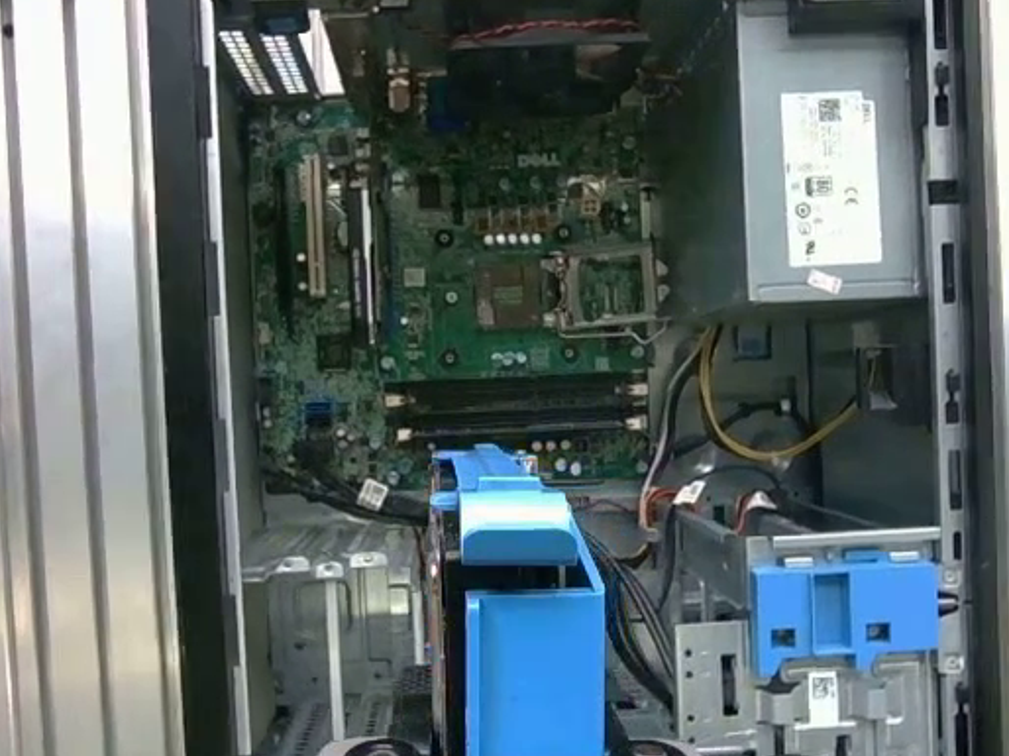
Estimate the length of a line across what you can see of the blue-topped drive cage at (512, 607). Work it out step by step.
True size ≈ 2.3 cm
Opposite edges: (441, 610), (602, 605)
Apparent size = √((602 − 441)² + (610 − 605)²) = 161 px
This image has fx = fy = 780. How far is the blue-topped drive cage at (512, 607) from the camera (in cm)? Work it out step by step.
Distance from the camera = focal length × true size / apparent size = 780 × 2.3 / 161 = 11.1 cm
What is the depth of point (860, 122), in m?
0.349
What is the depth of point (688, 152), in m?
0.421
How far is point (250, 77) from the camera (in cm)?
44.5
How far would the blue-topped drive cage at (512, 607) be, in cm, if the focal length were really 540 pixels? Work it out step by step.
Distance from the camera = focal length × true size / apparent size = 540 × 2.3 / 161 = 7.7 cm
